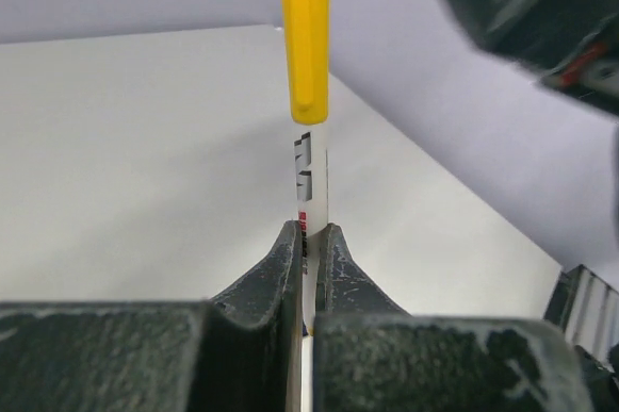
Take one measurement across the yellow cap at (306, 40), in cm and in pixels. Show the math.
Real span ≈ 1.1 cm
Opposite edges: (286, 40), (327, 40)
Apparent span = 327 − 286 = 41 px
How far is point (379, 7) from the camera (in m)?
0.744
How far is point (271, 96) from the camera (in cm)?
66.0
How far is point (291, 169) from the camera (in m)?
0.559
